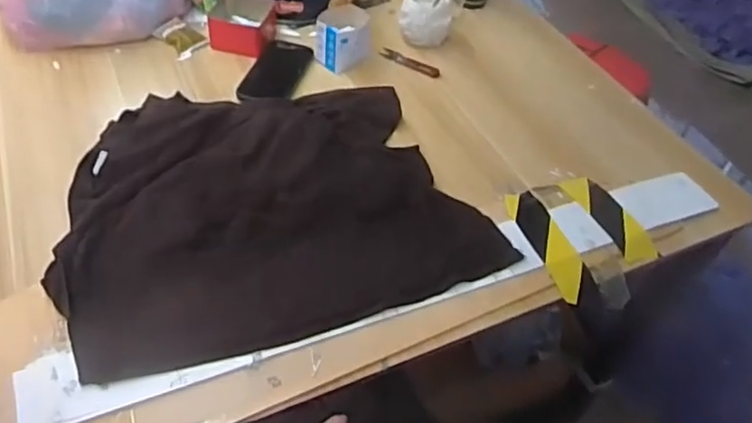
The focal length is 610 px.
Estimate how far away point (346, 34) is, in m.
0.995
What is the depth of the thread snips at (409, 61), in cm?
107.5
